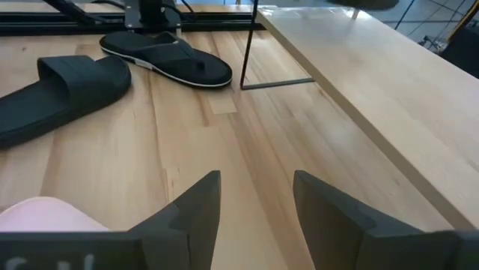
**Which vertical adjustment, up or down in the camera picture, aims the jaws straight at the pink slide?**
down

**Measure the sideways offset of the pink slide from the jaws.**
left: 200 millimeters

**How much further along its pointing direction must the tool tip go to reach the level of the pink slide?**
95 millimeters

